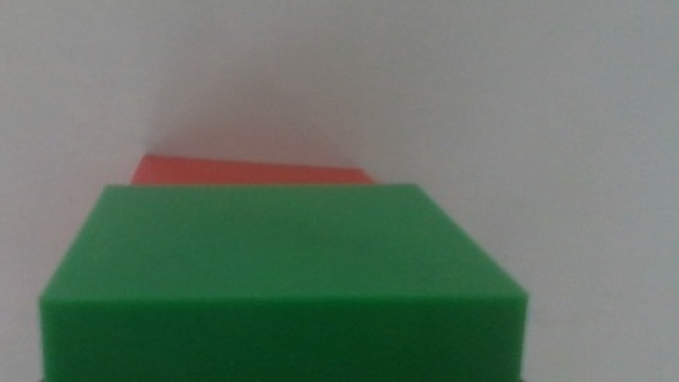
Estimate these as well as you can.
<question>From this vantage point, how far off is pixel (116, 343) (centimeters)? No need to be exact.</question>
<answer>8 cm</answer>
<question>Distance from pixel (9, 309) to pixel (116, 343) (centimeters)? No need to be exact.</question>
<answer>11 cm</answer>
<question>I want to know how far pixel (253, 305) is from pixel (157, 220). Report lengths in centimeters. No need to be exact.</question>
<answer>3 cm</answer>
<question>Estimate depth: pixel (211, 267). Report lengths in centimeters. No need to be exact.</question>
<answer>9 cm</answer>
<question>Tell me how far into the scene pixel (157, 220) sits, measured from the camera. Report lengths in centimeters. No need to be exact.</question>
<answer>11 cm</answer>
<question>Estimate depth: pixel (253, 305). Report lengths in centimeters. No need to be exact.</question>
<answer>8 cm</answer>
